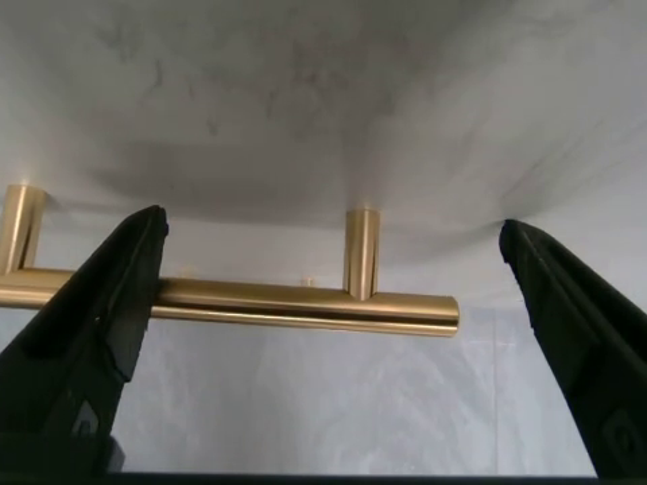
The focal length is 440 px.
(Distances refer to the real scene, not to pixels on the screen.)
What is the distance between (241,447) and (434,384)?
0.239m

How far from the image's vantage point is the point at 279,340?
1.736 feet

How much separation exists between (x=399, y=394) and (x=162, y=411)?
0.279 m

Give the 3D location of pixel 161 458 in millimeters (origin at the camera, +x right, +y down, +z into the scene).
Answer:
(-187, 249, 502)

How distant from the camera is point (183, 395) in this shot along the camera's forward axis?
20.16 inches

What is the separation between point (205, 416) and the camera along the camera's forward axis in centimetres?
51.2

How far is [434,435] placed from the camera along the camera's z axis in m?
0.531

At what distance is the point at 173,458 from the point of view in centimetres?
50.4

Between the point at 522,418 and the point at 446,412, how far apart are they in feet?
0.304

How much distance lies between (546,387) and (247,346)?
367mm

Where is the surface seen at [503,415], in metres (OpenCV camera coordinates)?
(0.216, 0.208, 0.542)

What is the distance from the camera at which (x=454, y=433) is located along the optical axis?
0.534 m

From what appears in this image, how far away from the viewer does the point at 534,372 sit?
0.553m

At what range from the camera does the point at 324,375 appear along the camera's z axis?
52.9 cm

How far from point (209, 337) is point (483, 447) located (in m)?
0.350

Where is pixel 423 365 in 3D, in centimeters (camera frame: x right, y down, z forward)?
(12.1, 14.9, 54.1)

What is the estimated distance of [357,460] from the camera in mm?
521

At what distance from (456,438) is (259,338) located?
262 millimetres
